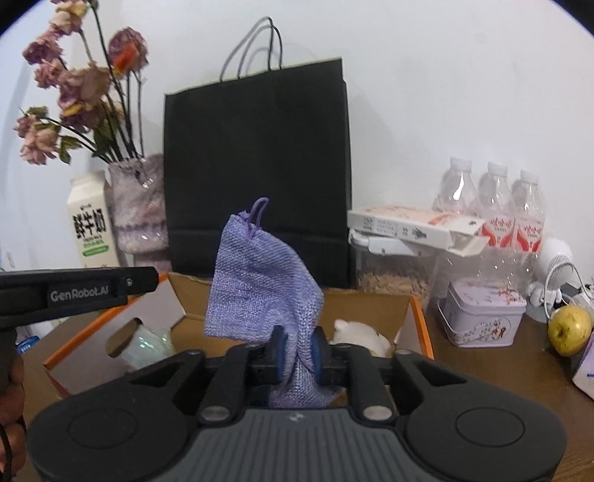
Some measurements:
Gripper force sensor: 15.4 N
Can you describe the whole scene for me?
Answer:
A black gripper is holding up a piece of light purple fabric with a loop at the top, in front of an open cardboard box on a wooden surface. Behind the box are a large paper bag, a vase of dried-looking flowers, a milk carton and a clear container with small pieces in it. On the right there are plastic bottles, a small decorated tin and a round yellow fruit.
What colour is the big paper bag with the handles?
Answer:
The big paper bag is black.
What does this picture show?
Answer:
It shows a robot gripper holding a piece of purple fabric over an open box on a cluttered wooden surface.
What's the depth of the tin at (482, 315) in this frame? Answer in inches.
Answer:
11
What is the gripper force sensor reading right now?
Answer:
15.4 N
